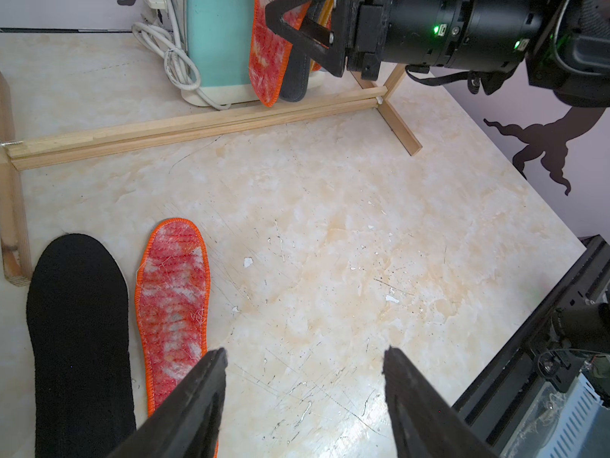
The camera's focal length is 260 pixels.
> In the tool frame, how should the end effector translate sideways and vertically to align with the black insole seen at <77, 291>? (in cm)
It's 22.1 cm left and 8.6 cm down in the gripper's frame.
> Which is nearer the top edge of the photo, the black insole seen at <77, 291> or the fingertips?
The black insole seen at <77, 291> is nearer the top of the photo than the fingertips.
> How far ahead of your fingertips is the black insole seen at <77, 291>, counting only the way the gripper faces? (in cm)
13.3 cm or so.
